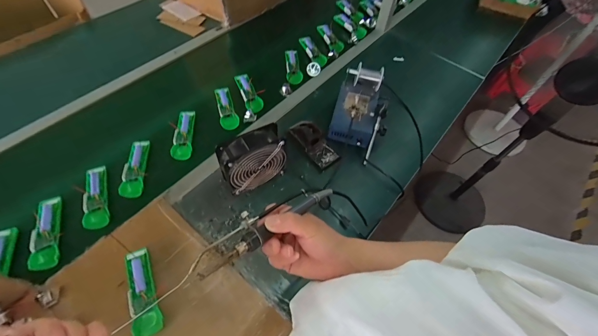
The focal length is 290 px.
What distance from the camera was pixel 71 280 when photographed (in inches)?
21.82

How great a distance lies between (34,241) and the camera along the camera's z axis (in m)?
0.578

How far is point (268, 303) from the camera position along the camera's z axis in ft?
1.878

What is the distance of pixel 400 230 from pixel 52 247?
4.148 ft

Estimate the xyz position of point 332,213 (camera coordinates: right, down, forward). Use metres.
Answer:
(0.079, 0.107, 0.684)

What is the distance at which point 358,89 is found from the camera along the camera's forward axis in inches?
31.48

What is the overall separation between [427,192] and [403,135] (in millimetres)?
623

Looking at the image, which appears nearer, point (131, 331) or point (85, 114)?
point (131, 331)

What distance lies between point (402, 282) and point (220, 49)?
45.00 inches

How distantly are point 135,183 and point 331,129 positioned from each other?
0.502 m

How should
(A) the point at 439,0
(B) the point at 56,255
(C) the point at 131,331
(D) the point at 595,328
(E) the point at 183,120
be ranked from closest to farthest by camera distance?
(D) the point at 595,328, (C) the point at 131,331, (B) the point at 56,255, (E) the point at 183,120, (A) the point at 439,0

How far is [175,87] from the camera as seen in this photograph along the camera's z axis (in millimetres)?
1268

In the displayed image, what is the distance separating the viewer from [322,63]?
35.38 inches

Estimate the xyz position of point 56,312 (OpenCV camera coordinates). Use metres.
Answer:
(-0.446, 0.266, 0.527)

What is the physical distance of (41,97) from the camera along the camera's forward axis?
3.524ft

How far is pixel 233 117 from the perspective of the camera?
78.4 centimetres

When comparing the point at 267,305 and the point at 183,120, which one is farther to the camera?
the point at 183,120

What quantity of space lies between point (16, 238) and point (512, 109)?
178.7 centimetres

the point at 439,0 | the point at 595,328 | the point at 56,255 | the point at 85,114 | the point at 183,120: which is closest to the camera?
the point at 595,328

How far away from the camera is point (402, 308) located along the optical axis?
234 mm

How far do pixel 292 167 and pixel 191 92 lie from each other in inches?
31.19

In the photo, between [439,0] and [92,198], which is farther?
[439,0]

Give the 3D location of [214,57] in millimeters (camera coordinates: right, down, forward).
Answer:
(-350, -454, 1184)
